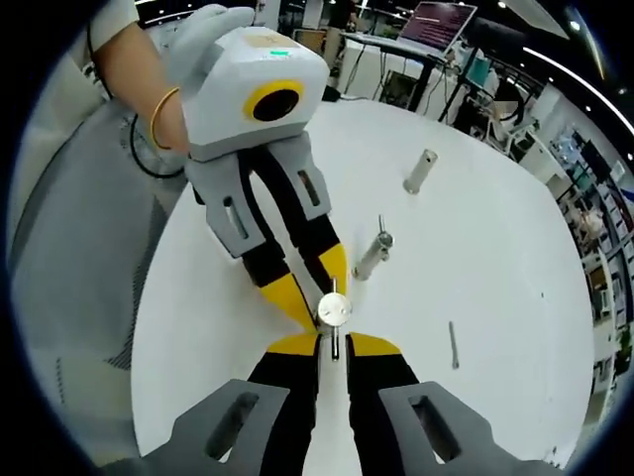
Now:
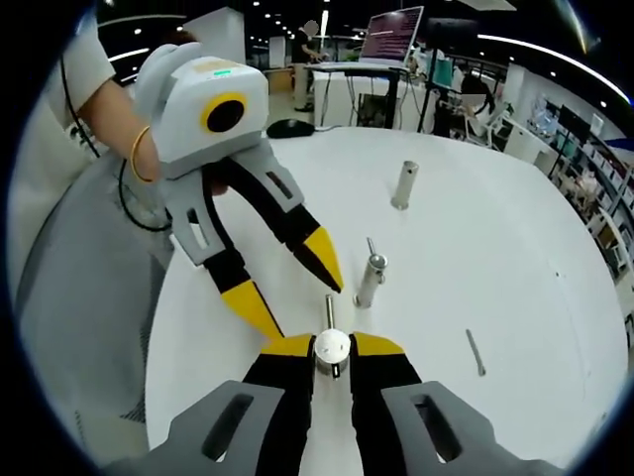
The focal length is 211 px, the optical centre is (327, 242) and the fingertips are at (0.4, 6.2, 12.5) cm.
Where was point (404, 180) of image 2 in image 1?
[421, 167]
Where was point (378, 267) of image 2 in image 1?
[386, 244]
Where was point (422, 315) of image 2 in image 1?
[413, 299]
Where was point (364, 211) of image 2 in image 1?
[377, 187]
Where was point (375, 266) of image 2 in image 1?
[383, 243]
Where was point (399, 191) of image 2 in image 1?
[414, 176]
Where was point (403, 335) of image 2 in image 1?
[392, 317]
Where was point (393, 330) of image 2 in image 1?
[385, 307]
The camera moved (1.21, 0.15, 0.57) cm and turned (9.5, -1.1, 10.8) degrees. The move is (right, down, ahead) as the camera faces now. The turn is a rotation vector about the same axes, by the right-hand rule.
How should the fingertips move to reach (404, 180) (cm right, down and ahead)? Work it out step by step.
In image 1: (421, 167)
Lens distortion: too large to triangulate
Depth by eye: about 23.7 cm
Right of the camera: about 9.4 cm
Down from the camera: about -7.5 cm
From the fingertips = (right, down, depth) - fingertips = (9.4, -7.5, 23.7) - (0.4, 6.2, 12.5) = (9.0, -13.7, 11.2) cm
Between the fingers? no
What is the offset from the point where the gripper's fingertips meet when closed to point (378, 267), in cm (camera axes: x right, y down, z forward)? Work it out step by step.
In image 1: (386, 244)
Lens distortion: small
Corrected for the turn = (386, 244) rotated by (-9.5, 1.1, -10.8) degrees = (394, 267)
Shift in x = 394 - 378 = 16 px
Pixels from centre = 394 - 327 = 67 px
Depth = (focal length * move right - pixels from centre * move ahead) / shift = (211 * 1.21 - 67 * 0.57) / 16 = (255.31 - 38.19) / 16 = 217.12 / 16 = 13.6 cm
Right of the camera = (x - centre x) * depth / focal length = (378 - 327) * 13.6 / 211 = 3.3 cm
Down from the camera = (y - centre y) * depth / focal length = (267 - 242) * 13.6 / 211 = 1.6 cm
From the fingertips = (right, down, depth) - fingertips = (3.3, 1.6, 13.6) - (0.4, 6.2, 12.5) = (2.9, -4.6, 1.1) cm
Between the fingers? no
